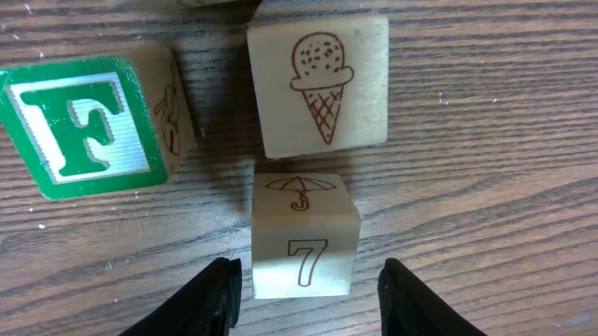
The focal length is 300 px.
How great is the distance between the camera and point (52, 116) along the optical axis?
0.06 metres

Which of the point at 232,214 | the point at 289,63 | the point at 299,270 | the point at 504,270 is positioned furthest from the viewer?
the point at 504,270

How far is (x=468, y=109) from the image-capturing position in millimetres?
105

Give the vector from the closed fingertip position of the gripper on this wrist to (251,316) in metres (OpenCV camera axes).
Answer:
(-0.021, 0.033, 0.041)

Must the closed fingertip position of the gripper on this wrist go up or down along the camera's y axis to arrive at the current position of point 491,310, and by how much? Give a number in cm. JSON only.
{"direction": "down", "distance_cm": 3.7}

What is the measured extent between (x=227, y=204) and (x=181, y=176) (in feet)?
0.06

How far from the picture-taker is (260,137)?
4.01 inches

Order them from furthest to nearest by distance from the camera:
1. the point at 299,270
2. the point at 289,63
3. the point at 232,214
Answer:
1. the point at 232,214
2. the point at 299,270
3. the point at 289,63

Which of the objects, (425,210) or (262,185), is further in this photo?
(425,210)

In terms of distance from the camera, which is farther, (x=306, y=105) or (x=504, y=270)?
(x=504, y=270)

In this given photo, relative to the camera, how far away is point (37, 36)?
0.274 ft

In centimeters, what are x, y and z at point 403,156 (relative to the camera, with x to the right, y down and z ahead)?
(3.7, -0.5, 11.0)

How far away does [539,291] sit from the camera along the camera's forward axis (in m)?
0.15

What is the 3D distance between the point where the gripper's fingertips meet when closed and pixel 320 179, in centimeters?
3.2

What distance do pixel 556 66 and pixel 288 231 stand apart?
106mm

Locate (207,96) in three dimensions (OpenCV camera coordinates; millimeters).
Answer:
(-29, -23, 95)

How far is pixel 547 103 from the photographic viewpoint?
0.11 meters

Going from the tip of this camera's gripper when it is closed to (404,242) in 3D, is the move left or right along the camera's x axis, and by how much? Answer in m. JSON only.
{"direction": "right", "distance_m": 0.044}

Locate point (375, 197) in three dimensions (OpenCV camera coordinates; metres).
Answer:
(0.029, 0.011, 0.116)

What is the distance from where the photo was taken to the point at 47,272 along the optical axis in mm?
115

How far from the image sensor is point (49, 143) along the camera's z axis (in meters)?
0.07

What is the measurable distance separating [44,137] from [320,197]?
70 millimetres

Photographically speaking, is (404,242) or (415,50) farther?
(404,242)

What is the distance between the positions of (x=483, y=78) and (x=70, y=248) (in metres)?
0.16

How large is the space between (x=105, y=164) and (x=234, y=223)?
54 mm

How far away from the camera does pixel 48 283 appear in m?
0.12
